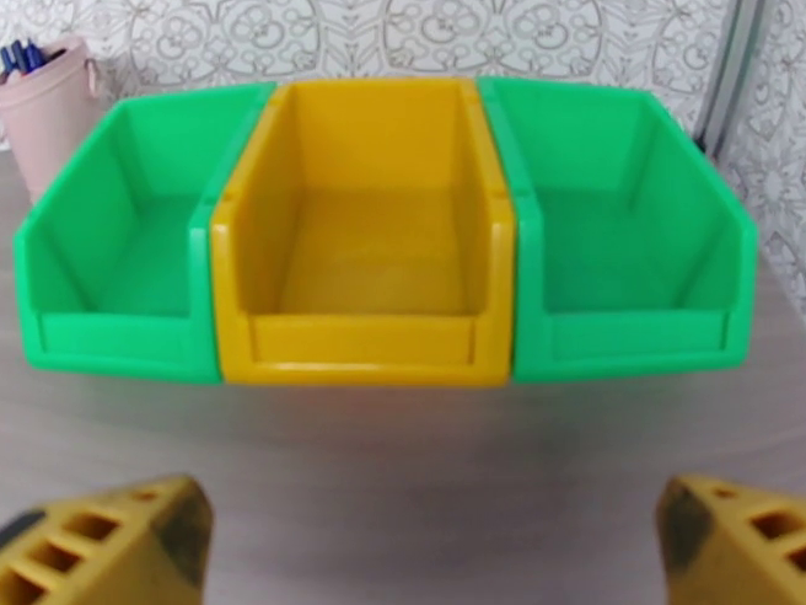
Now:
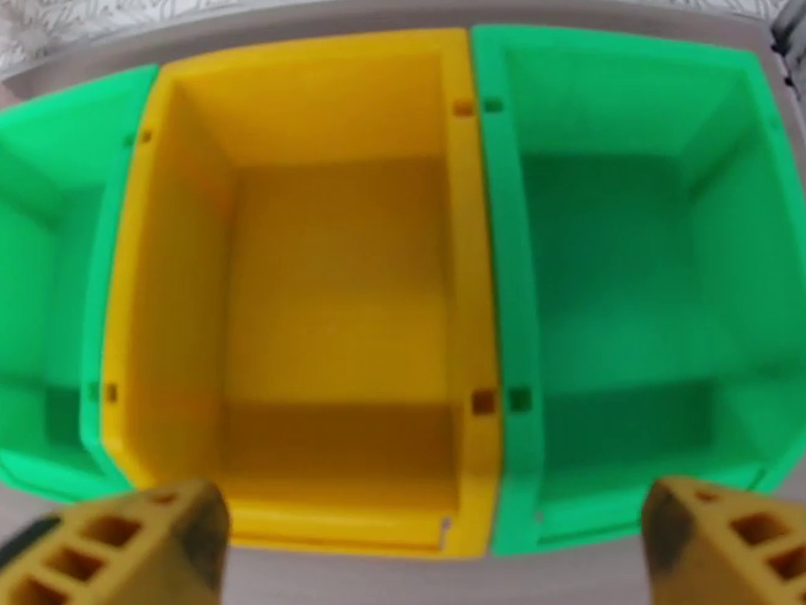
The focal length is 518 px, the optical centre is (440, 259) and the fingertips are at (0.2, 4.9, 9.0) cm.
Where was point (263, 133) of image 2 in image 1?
[334, 151]
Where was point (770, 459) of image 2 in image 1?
[729, 304]
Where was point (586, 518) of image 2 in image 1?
[589, 336]
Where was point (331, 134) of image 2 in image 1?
[380, 158]
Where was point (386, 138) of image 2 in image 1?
[418, 164]
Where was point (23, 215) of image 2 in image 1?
[125, 185]
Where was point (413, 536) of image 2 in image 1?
[446, 351]
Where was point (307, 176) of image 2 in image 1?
[356, 196]
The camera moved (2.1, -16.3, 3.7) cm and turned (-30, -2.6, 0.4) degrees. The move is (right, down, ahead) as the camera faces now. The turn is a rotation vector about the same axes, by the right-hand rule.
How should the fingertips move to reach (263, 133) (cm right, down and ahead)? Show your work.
Match in image 1: (334, 151)
Lens distortion: small
Without the rotation = (334, 151) rotated by (30, 2.6, -0.4) degrees = (328, -199)
Shift in y = -199 - 133 = -332 px
Pixels from centre = -199 - 259 = -458 px
Depth = (focal length * move down - pixels from centre * move ahead) / shift = (518 * (-16.3) - (-458) * 3.7) / (-332) = (-8443.4 - (-1694.6)) / (-332) = -6748.8 / (-332) = 20.3 cm
Right of the camera: about -7.4 cm
Down from the camera: about -5.3 cm
Offset = (right, down, depth) - fingertips = (-7.4, -5.3, 20.3) - (0.2, 4.9, 9.0) = (-7.6, -10.2, 11.3) cm
Would closing now pinch that exact spot? no
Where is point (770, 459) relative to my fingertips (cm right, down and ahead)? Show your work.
Match in image 1: (729, 304)
Lens distortion: too large to triangulate
Depth: about 15.1 cm
Right of the camera: about 12.6 cm
Down from the camera: about 7.6 cm
Offset = (right, down, depth) - fingertips = (12.6, 7.6, 15.1) - (0.2, 4.9, 9.0) = (12.4, 2.7, 6.1) cm
Would closing now pinch that exact spot? no
